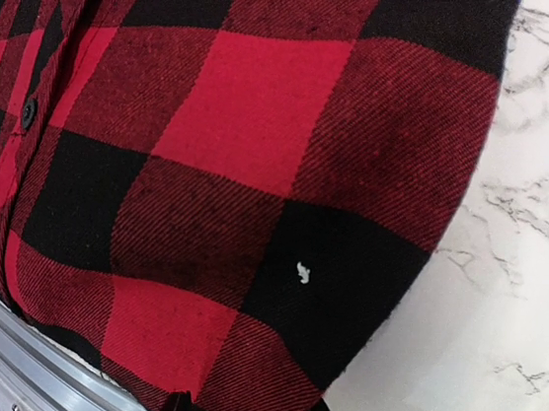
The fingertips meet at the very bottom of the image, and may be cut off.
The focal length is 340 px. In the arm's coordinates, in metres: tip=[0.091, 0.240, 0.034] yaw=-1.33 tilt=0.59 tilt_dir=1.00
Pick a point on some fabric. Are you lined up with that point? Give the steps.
Fabric: at (203, 189)
Going straight down, the gripper lands at: (231, 405)
Gap right in the picture: about 0.000 m
Gap up in the picture: about 0.063 m
Picture right, in the arm's axes = (cos(yaw), sin(yaw)) = (cos(-1.33), sin(-1.33)) = (0.238, -0.971)
Picture up, in the arm's axes = (-sin(yaw), cos(yaw)) = (0.971, 0.238)
Move = gap right * picture right + gap up * picture up = 0.000 * (0.238, -0.971) + 0.063 * (0.971, 0.238) = (0.061, 0.015) m
New position = tip + move = (0.091, 0.240) + (0.061, 0.015) = (0.152, 0.255) m
Distance to move = sqrt(0.061^2 + 0.015^2) = 0.063 m
Lined up (within 0.02 m)? 0.063 >= 0.02, so no
